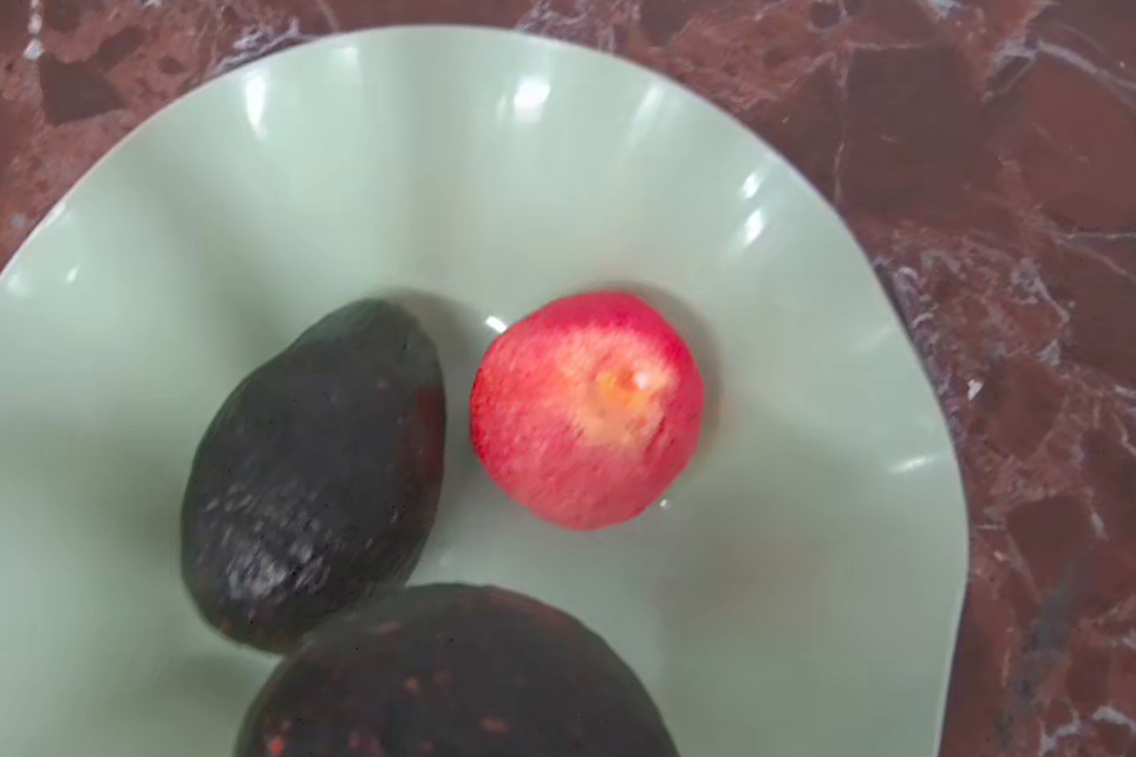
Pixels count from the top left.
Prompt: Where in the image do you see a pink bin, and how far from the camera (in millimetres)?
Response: pink bin not visible

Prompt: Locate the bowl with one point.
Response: (339, 103)

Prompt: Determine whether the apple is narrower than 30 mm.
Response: no

